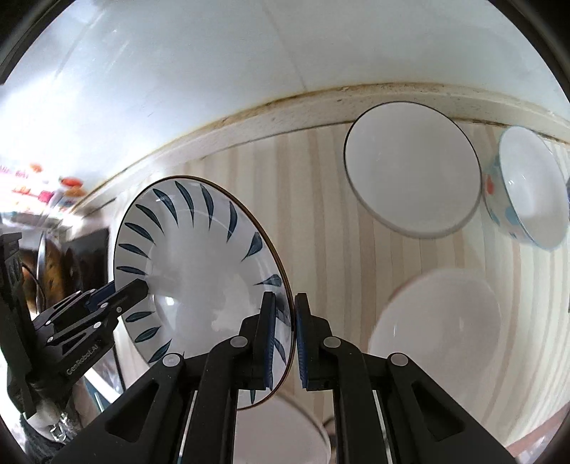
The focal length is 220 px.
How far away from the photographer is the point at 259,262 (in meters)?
0.14

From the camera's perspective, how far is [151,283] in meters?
0.17

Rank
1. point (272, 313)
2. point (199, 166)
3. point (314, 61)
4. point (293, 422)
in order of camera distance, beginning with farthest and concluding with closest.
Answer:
point (199, 166)
point (293, 422)
point (314, 61)
point (272, 313)

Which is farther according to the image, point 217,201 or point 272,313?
point 217,201

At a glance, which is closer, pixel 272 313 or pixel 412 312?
pixel 272 313

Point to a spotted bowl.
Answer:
(530, 192)

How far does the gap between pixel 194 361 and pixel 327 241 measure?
6.44 inches

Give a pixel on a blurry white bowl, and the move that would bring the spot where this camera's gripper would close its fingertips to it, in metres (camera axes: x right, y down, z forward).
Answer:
(438, 321), offset (0.148, 0.039, 0.034)

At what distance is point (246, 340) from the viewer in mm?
77

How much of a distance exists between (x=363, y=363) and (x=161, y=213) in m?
0.17

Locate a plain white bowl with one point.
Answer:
(410, 171)

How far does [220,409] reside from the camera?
44 mm

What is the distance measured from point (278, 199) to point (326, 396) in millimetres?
218

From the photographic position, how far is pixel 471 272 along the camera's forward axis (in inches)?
6.10

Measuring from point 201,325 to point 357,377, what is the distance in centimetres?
13.5

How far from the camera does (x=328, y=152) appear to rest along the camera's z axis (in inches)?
8.29

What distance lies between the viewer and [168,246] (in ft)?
0.54

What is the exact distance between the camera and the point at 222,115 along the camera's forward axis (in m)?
0.20

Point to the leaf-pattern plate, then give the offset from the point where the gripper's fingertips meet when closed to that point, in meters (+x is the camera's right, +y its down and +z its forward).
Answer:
(192, 257), offset (-0.070, -0.026, 0.027)

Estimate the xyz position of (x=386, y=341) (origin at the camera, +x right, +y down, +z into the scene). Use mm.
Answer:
(99, 95, 178)

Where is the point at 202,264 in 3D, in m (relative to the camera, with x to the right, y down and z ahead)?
(-0.059, 0.016, 0.153)
